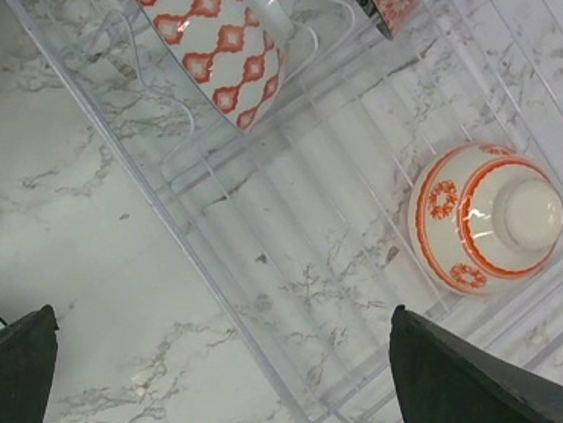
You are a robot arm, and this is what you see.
Q: Is the red-and-white patterned bowl at column 486, row 209 thinner than 0.2 m in width? Answer yes or no.
A: Yes
Q: Along the camera's axes, how far is it from the rack at column 516, row 57 to the red-and-white patterned bowl at column 486, row 209 in each of left/right, up/down and forward/back? In metres, please.
A: Left 0.065 m, down 0.129 m, back 0.092 m
